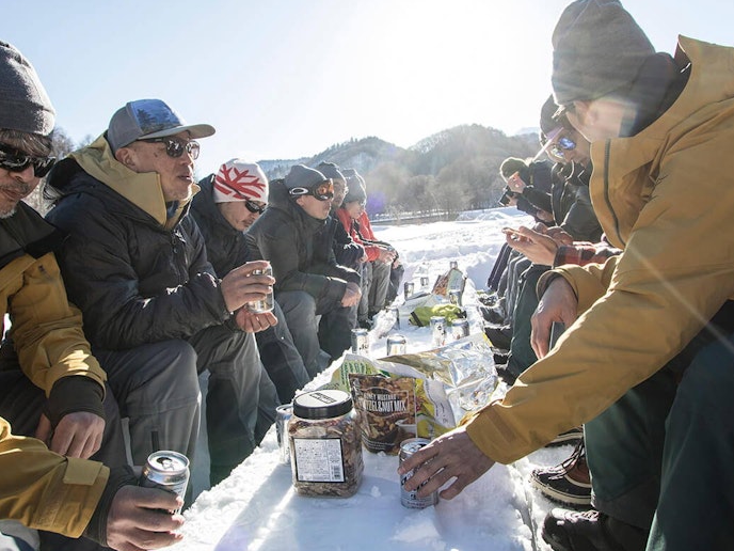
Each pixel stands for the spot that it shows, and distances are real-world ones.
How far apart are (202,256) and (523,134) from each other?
80505 mm

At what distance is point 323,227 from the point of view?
14.8 feet

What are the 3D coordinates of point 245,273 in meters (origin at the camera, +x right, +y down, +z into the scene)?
(-0.53, -0.01, 2.28)

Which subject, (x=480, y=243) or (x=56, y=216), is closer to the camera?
(x=56, y=216)

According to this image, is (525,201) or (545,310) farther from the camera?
(525,201)

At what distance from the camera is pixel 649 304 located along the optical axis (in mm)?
998

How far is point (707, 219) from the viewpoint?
99 centimetres

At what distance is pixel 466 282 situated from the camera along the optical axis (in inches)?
218

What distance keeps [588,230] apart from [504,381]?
3.69ft

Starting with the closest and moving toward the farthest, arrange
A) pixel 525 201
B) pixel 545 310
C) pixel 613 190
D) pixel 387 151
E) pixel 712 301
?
pixel 712 301, pixel 613 190, pixel 545 310, pixel 525 201, pixel 387 151

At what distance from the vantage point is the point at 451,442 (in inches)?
44.4

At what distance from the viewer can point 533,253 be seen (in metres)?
2.38

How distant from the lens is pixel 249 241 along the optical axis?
12.0 ft

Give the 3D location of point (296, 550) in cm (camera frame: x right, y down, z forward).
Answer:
(-17, 66, 126)

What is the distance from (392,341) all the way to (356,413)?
1079mm

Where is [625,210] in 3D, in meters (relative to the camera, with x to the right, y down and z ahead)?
(0.63, -0.16, 1.34)

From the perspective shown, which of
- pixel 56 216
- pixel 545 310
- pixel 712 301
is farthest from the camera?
pixel 56 216

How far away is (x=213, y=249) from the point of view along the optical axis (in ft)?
10.3

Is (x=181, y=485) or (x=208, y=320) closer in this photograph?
(x=181, y=485)

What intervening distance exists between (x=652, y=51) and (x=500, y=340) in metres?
2.53

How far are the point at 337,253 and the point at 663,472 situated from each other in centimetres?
420

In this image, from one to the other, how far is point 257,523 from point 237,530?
56 millimetres

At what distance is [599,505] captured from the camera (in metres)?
1.34
